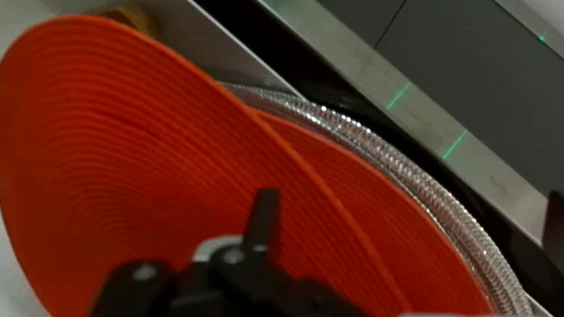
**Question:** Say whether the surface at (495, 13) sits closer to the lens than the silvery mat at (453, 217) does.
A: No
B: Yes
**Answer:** A

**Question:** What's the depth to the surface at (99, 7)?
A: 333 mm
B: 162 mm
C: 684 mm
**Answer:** A

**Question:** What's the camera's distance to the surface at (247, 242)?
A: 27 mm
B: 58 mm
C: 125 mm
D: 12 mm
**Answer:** C

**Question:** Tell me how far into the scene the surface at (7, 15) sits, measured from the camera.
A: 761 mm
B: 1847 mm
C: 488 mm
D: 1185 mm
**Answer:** A

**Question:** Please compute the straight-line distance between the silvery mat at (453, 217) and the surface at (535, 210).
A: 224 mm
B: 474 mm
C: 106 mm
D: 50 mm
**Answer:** D

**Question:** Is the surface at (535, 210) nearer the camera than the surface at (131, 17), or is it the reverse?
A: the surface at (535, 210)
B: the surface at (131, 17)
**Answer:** A

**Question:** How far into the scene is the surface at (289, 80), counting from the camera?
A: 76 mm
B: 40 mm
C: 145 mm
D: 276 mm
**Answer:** D

